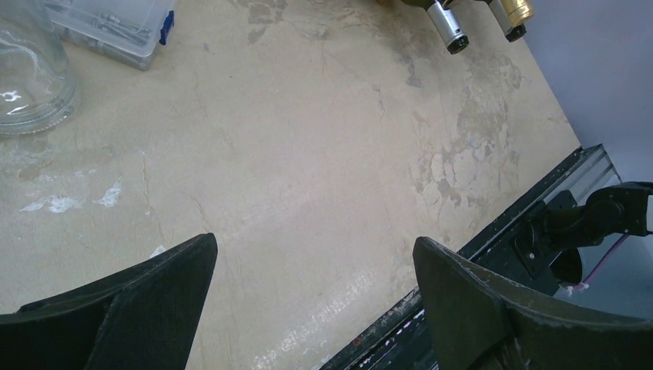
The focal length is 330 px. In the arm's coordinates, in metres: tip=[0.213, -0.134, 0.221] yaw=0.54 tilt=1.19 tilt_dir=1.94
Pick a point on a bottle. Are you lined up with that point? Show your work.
Bottle: pixel (443, 18)
Spot straight below the gripper: (235, 270)
Error right in the image ≈ 0.222 m
Error up in the image ≈ 0.325 m
Image right, in the arm's axes = (cos(yaw), sin(yaw)) = (cos(0.54), sin(0.54)) = (0.858, 0.514)
Image up, in the arm's axes = (-sin(yaw), cos(yaw)) = (-0.514, 0.858)
Move = error right * image right + error up * image up = 0.222 * (0.858, 0.514) + 0.325 * (-0.514, 0.858) = (0.023, 0.393) m
Goal = tip + move = (0.213, -0.134) + (0.023, 0.393) = (0.236, 0.259) m
Distance to move = sqrt(0.023^2 + 0.393^2) = 0.394 m
Lined up (within 0.02 m)? 0.394 >= 0.02, so no
